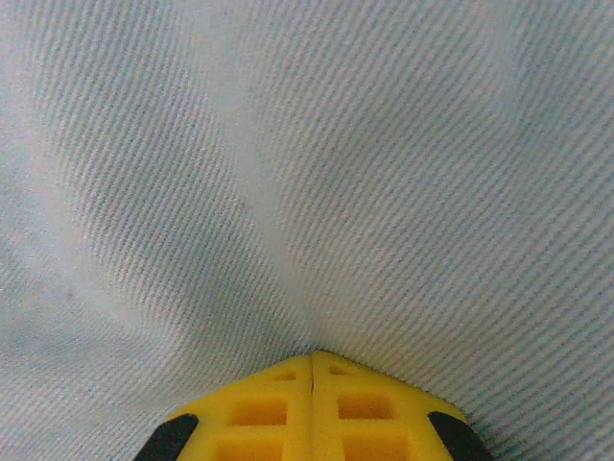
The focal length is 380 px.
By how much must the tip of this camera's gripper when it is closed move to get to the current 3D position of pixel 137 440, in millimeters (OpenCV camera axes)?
(-46, 19, 4)

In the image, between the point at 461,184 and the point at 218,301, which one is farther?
the point at 218,301

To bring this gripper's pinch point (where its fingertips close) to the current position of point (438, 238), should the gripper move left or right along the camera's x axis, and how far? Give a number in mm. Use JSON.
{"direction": "right", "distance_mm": 21}

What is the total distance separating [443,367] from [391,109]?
47 mm

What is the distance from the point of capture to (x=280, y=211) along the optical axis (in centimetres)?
7.6

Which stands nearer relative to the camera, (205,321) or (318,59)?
(318,59)

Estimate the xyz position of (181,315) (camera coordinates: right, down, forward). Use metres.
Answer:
(-0.029, 0.020, 0.086)

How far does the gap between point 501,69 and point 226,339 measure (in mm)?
78

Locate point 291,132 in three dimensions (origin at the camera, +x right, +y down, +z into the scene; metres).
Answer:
(-0.003, -0.018, 0.069)

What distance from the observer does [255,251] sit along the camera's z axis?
0.083 m

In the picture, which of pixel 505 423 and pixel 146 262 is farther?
pixel 146 262

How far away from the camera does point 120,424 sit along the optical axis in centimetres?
10.0

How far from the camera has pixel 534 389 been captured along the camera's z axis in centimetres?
6.1

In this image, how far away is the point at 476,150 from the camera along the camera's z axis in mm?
62

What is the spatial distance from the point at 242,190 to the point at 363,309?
35mm

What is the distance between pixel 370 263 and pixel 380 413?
1.12 inches

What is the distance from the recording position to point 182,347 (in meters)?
0.089

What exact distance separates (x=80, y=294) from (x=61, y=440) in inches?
1.59

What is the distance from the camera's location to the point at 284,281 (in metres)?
0.083

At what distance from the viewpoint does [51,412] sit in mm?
101

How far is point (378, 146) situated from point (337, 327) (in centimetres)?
3.8

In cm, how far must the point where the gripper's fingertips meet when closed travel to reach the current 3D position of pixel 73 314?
6.9

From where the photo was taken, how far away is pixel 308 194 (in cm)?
7.2

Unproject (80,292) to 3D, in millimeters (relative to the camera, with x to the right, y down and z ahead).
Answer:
(-61, 17, 100)
